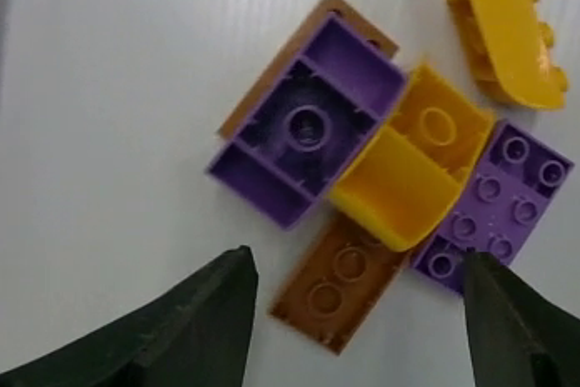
proximity winner the purple brick at column 337, row 92 vs the brown lego at column 344, row 272 ... the purple brick
true length of the purple brick at column 337, row 92 ... 61 mm
the purple brick at column 337, row 92 width across ... 31 mm
